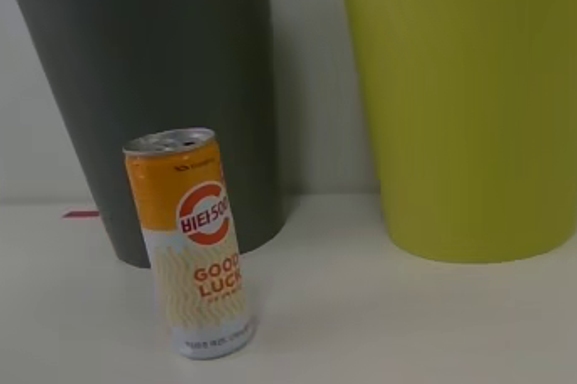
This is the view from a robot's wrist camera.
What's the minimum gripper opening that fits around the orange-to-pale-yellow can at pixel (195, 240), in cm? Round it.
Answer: about 5 centimetres
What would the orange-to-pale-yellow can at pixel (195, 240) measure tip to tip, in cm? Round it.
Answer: about 14 centimetres
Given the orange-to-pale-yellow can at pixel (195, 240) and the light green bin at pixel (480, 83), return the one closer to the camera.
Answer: the orange-to-pale-yellow can
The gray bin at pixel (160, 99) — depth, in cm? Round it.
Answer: about 48 centimetres
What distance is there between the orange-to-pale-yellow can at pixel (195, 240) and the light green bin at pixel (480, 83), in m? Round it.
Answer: about 0.21 metres
